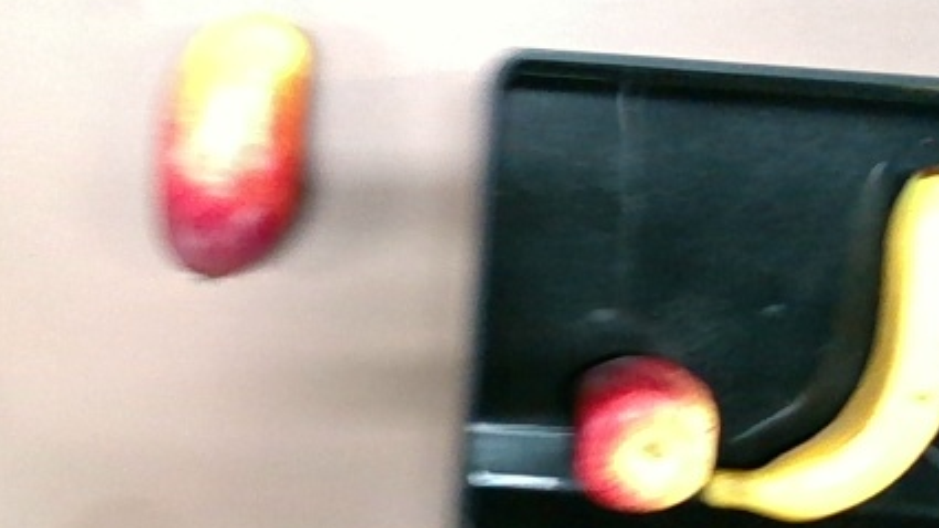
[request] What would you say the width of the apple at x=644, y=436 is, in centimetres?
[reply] 6.9 centimetres
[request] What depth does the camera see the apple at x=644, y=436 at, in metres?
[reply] 0.400 metres
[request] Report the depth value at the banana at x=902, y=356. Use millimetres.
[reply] 406 millimetres
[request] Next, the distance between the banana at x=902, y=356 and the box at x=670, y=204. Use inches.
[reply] 5.2 inches
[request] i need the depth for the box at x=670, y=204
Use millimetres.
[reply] 419 millimetres
